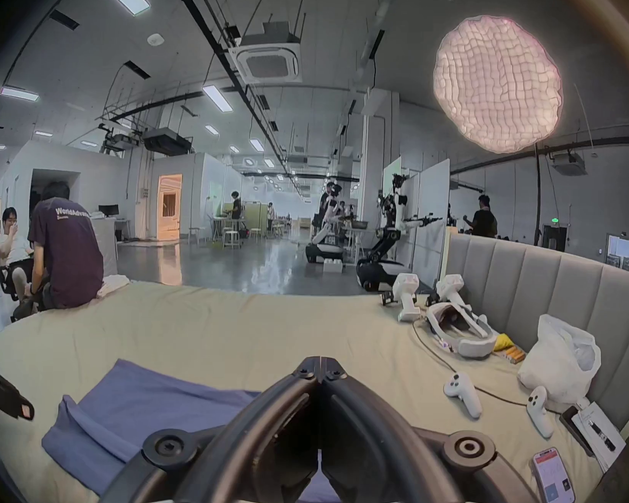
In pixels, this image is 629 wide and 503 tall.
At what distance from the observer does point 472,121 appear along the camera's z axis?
91.9 cm

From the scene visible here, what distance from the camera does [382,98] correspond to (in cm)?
361.2

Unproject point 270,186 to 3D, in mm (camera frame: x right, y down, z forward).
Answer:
(-1521, -2222, 7158)

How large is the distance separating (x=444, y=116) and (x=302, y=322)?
8031mm

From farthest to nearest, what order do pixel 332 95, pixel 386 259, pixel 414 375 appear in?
pixel 332 95 > pixel 386 259 > pixel 414 375

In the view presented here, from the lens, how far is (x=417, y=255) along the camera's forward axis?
125.54 inches

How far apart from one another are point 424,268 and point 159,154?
342.30 inches

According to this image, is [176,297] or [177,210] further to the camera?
[177,210]

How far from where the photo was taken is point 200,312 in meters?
0.726

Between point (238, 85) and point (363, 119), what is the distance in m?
3.963

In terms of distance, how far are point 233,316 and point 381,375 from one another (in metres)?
0.542

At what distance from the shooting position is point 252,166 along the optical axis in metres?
7.439

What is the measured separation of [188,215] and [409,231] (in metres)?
6.443

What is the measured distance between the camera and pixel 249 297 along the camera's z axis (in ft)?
3.057

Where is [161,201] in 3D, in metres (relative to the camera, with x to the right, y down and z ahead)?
(-5.317, -1.797, 6.270)

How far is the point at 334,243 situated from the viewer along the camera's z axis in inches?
171.00

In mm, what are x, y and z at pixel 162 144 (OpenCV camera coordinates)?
(-4730, -3372, 5184)

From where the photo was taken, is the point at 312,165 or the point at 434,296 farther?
the point at 312,165

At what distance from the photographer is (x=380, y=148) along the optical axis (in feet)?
18.363

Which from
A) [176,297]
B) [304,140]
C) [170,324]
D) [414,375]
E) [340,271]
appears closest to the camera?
[414,375]

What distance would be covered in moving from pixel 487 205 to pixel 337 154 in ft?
17.535

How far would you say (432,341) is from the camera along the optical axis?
60.2 cm

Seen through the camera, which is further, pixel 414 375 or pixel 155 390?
pixel 414 375
